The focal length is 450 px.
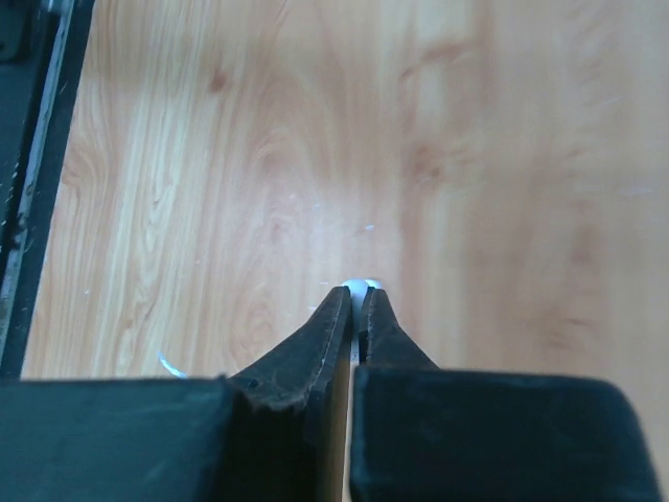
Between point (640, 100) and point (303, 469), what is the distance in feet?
1.094

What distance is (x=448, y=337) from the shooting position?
0.280 metres

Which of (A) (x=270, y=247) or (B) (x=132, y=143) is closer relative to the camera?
(A) (x=270, y=247)

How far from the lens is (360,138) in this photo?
0.316 metres

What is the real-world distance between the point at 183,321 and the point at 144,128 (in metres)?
0.150

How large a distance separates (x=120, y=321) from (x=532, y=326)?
27.6 cm

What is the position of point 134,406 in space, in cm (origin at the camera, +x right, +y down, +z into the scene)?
(-1.5, 1.1, 3.4)

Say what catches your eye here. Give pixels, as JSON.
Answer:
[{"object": "white earbud", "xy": [360, 284]}]

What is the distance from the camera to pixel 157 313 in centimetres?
31.8

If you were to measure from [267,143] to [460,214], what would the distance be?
14.7 cm

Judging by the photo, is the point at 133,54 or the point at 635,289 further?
the point at 133,54

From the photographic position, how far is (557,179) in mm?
285

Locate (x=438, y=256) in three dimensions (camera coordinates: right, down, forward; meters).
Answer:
(0.069, 0.004, 0.290)

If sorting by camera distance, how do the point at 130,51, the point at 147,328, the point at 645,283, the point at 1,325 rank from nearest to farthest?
the point at 645,283, the point at 147,328, the point at 1,325, the point at 130,51

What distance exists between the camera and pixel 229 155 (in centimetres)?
33.1

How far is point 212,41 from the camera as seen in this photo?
1.156 feet

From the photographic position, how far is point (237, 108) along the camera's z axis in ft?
1.107

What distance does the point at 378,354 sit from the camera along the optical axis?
0.292 feet
